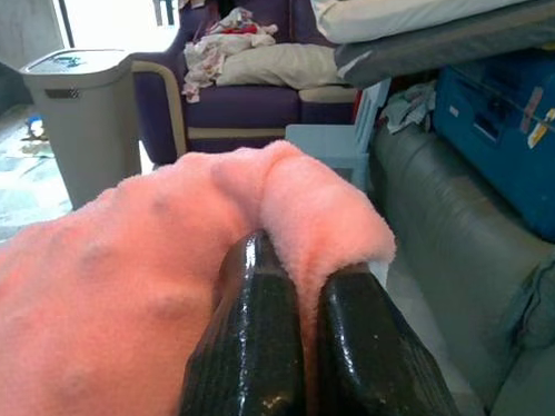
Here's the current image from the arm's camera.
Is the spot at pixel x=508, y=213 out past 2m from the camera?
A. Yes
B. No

B

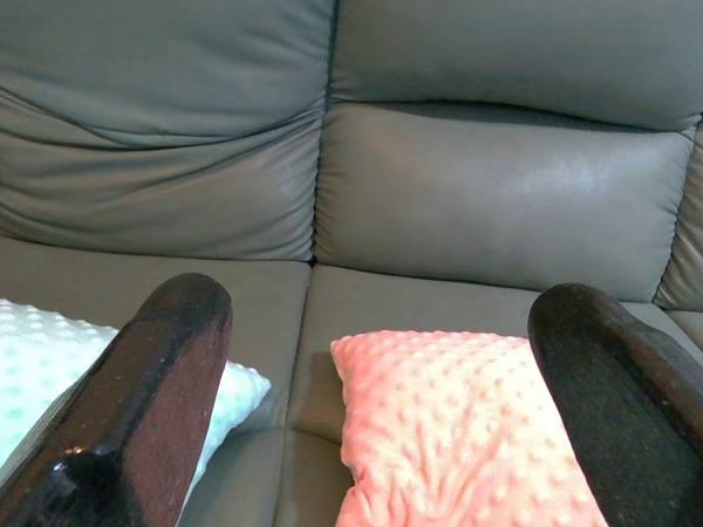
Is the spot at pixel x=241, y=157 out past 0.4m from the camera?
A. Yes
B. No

A

